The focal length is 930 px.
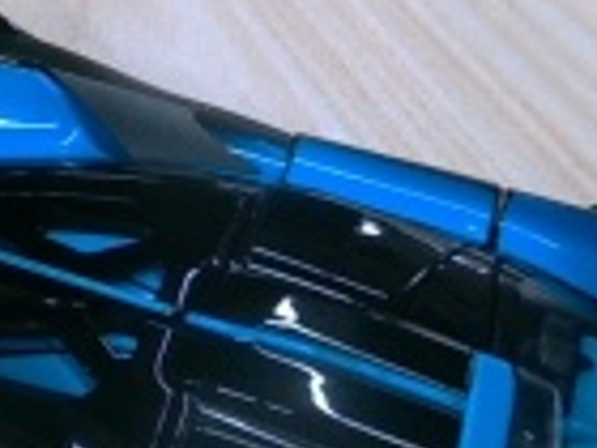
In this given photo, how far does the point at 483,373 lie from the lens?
0.298ft

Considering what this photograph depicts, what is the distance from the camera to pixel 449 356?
91mm

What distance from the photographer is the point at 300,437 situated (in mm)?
87

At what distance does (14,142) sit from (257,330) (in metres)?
0.04

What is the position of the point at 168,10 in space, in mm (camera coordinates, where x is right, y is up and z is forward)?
(-22, 36, 151)

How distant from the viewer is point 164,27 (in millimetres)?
149

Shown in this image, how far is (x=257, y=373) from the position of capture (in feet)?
0.29

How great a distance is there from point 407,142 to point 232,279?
2.22 inches

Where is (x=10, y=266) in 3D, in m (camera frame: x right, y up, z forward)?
(-0.030, -0.005, 0.095)

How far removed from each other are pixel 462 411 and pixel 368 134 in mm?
61

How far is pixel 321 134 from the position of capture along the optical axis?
0.465 ft

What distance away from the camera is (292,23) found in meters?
0.15

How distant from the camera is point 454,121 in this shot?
0.473ft

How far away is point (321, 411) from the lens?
0.289 feet

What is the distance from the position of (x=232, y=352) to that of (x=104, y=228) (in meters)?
0.02

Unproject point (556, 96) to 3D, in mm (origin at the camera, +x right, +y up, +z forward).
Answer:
(39, 20, 148)
